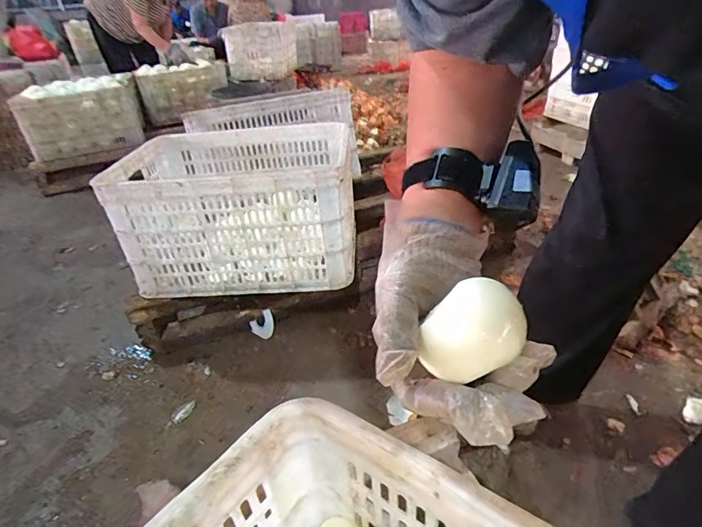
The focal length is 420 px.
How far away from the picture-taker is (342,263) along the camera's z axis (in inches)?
36.45

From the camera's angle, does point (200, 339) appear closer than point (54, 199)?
Yes

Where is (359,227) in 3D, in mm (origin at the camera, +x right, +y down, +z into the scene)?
(24, -108, 1264)

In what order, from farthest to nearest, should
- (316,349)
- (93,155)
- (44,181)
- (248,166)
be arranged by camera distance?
(44,181), (93,155), (248,166), (316,349)

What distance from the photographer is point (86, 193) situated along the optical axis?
2.06 metres

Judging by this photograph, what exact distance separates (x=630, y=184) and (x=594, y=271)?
0.381 feet

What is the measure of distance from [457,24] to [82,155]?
6.779 feet

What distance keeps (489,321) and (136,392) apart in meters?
0.94

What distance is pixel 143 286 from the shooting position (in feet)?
3.14

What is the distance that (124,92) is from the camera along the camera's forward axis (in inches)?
80.41

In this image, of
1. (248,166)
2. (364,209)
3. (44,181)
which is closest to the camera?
(248,166)

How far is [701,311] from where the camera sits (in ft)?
3.36

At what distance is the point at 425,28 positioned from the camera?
33.9 cm

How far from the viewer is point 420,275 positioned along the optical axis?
294 millimetres

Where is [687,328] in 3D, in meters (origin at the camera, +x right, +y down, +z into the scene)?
(0.781, 0.151, 0.982)

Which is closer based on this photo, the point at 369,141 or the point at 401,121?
the point at 369,141

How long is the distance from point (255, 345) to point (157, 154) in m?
0.53

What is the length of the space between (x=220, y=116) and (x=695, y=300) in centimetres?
132.9

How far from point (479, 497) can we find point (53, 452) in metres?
0.90

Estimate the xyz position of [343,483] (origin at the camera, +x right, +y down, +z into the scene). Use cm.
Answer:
(-0.6, 19.9, 38.1)

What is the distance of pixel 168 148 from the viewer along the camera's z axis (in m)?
1.06

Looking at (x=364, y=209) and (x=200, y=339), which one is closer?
(x=200, y=339)

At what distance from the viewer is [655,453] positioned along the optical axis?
2.406 feet
